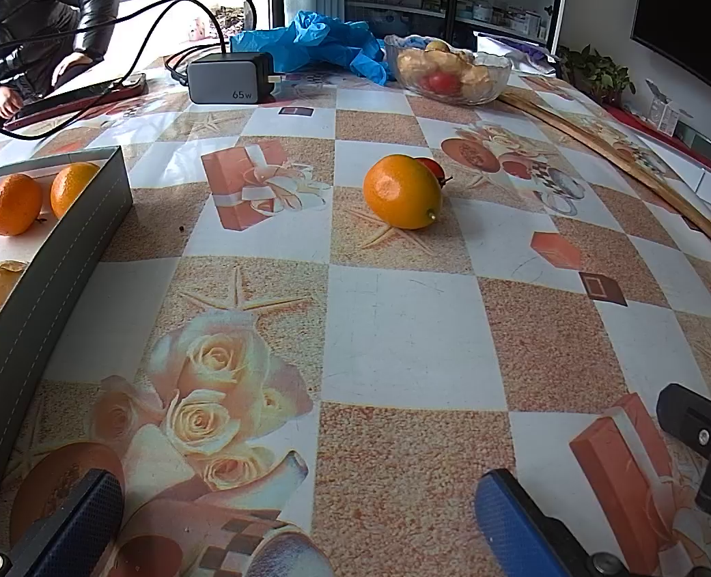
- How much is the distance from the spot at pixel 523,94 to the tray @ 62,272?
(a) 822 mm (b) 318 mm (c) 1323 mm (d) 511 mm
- (d)
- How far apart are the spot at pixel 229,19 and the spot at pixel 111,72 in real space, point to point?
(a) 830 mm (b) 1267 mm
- (a)
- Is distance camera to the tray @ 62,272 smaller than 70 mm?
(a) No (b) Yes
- (a)
